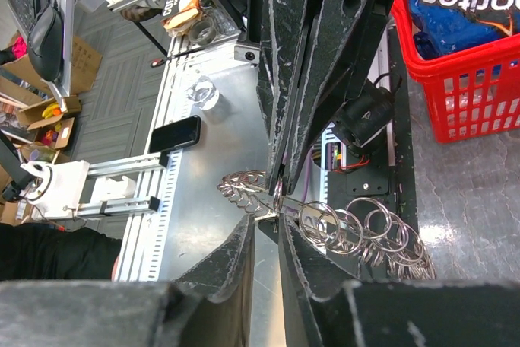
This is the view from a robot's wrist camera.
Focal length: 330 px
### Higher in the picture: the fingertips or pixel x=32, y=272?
the fingertips

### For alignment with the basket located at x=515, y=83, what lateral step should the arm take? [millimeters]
right: 281 millimeters

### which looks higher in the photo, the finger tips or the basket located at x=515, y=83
the basket located at x=515, y=83

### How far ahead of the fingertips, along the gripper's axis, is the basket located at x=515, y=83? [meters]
0.238 meters

